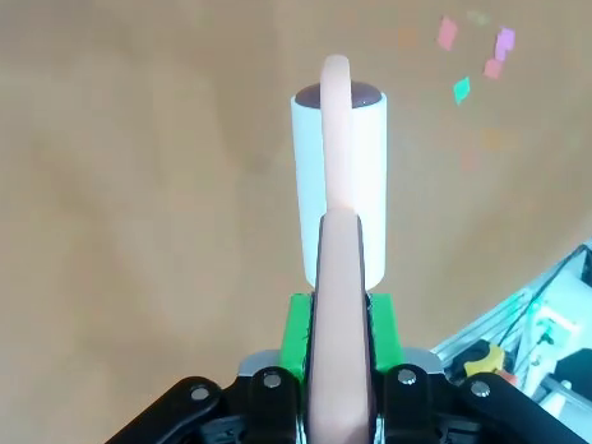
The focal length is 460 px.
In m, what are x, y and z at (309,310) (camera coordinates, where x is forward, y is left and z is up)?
(0.134, -0.004, -0.026)

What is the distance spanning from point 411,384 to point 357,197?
0.298 feet

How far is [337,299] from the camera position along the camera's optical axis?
12.9 centimetres

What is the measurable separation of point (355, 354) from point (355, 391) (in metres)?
0.011

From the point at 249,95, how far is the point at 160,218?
0.104m

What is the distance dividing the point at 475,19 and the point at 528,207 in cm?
26.6

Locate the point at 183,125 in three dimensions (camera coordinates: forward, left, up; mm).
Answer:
(293, 75, 62)

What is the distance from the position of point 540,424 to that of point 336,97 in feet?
0.390

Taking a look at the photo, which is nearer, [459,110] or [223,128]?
[223,128]

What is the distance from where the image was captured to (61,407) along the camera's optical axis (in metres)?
0.310

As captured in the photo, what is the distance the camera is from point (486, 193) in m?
0.482

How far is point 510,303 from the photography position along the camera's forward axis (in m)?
0.778

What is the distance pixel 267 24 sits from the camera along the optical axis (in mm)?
297

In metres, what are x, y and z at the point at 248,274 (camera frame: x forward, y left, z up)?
(0.359, 0.038, -0.041)

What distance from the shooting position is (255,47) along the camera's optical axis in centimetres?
29.9

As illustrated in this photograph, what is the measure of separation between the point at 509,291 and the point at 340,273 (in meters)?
0.538

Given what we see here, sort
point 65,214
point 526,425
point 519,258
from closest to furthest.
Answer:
point 526,425, point 65,214, point 519,258

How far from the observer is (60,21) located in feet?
0.756

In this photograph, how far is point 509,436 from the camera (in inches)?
3.27

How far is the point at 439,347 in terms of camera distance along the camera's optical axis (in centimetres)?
54.3

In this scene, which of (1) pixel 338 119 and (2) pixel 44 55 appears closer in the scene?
(1) pixel 338 119

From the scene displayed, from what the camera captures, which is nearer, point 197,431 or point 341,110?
point 197,431

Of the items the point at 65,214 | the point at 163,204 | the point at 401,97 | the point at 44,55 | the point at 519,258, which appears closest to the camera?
the point at 44,55
